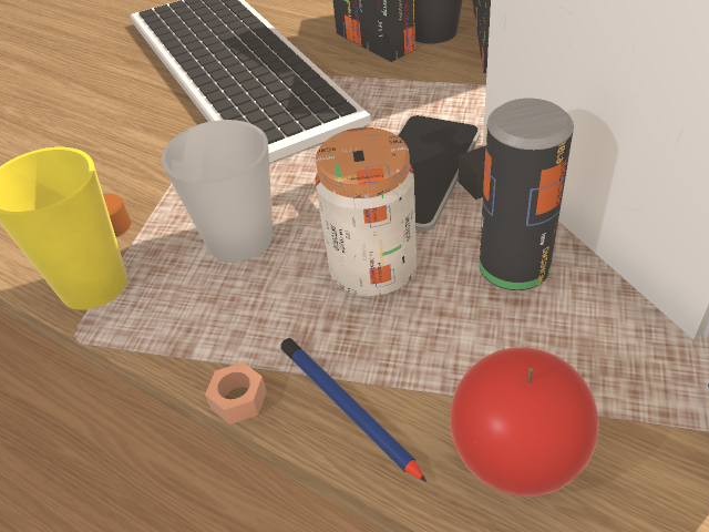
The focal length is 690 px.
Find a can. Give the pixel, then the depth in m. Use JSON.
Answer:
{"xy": [523, 191], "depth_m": 0.428}

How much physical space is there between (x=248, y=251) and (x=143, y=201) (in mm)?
132

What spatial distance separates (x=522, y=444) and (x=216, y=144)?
13.00 inches

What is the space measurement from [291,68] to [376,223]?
0.335m

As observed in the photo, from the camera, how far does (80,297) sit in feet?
1.682

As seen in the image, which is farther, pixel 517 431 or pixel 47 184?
pixel 47 184

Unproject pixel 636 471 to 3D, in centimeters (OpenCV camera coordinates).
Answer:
(16.5, 12.0, 39.4)

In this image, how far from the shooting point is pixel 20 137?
699mm

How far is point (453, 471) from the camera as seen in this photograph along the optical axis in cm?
40.5

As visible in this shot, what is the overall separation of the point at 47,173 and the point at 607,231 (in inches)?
15.98

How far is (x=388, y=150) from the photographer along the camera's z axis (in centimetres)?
45.0

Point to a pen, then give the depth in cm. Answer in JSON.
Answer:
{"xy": [352, 409], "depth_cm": 43.0}

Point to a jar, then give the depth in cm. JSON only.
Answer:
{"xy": [367, 210], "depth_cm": 44.2}

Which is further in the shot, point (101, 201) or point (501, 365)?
point (101, 201)

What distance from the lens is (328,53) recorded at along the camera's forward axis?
30.39 inches

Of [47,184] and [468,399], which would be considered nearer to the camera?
[468,399]

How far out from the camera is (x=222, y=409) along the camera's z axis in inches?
17.05

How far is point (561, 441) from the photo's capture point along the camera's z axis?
0.343 metres

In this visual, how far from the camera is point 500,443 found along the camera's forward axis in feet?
1.140

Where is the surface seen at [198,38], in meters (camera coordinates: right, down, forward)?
(-0.175, -0.258, 0.788)
